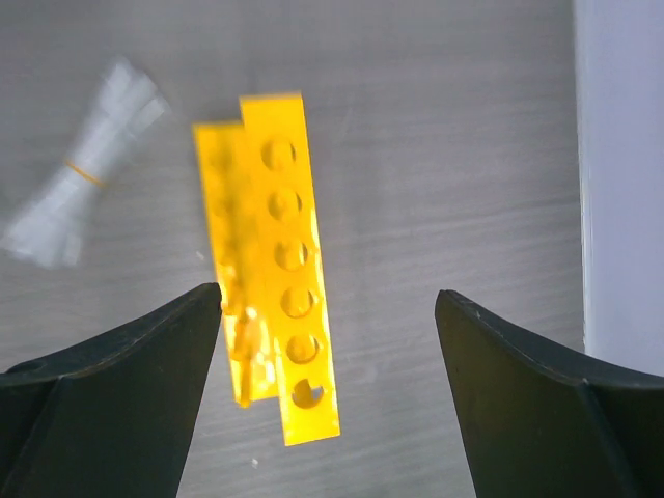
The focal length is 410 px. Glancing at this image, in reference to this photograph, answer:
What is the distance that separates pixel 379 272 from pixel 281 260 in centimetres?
13.3

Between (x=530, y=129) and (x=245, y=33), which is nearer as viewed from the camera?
(x=245, y=33)

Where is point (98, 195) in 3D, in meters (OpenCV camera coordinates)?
(-0.185, -0.042, 0.316)

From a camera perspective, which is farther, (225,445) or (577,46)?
(577,46)

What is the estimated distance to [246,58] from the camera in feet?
1.091

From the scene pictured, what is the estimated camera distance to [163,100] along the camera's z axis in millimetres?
314

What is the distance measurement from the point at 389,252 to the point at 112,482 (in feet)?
1.021

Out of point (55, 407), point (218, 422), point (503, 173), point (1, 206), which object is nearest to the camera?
point (55, 407)

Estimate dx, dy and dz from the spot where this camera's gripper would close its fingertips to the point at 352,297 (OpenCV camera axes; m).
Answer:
(0.020, 0.026, 0.221)

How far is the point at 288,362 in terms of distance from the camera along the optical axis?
10.65 inches

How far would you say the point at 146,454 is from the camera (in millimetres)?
93

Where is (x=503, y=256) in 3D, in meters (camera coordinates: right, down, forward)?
(0.167, 0.008, 0.398)

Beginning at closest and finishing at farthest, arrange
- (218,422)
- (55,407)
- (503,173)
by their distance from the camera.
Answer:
(55,407) < (218,422) < (503,173)

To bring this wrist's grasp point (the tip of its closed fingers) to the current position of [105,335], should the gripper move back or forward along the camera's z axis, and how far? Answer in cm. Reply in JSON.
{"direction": "back", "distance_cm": 5.4}

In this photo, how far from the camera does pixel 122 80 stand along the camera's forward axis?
311 mm

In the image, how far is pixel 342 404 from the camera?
379 mm

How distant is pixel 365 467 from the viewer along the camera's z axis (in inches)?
15.37

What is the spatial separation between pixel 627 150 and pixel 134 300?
0.473 meters

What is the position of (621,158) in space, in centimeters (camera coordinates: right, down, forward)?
(28.2, -8.9, 39.3)

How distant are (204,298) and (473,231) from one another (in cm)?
31.3

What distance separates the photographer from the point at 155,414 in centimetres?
9.7

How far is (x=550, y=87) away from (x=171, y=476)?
439mm

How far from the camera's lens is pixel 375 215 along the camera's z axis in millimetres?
368

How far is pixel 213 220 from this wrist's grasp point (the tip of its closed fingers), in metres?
0.205

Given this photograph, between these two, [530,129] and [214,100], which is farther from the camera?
[530,129]

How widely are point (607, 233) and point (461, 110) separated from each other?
19.5 cm

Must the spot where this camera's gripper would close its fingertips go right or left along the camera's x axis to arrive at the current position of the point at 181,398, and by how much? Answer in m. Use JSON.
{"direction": "left", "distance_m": 0.040}
